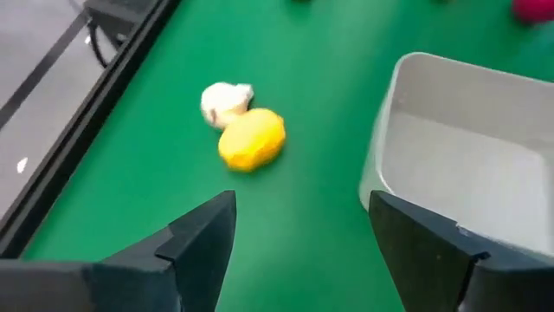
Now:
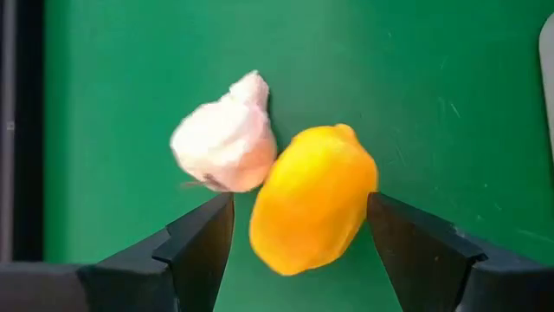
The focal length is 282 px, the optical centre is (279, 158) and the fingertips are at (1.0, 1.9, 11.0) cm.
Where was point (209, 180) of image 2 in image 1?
[212, 113]
